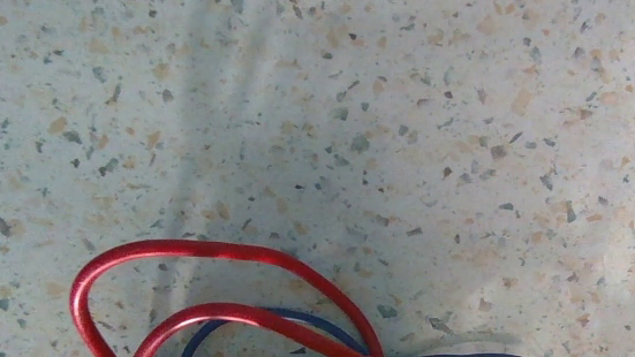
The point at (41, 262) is 0.0 cm above the counter.
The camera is 9.1 cm above the counter.
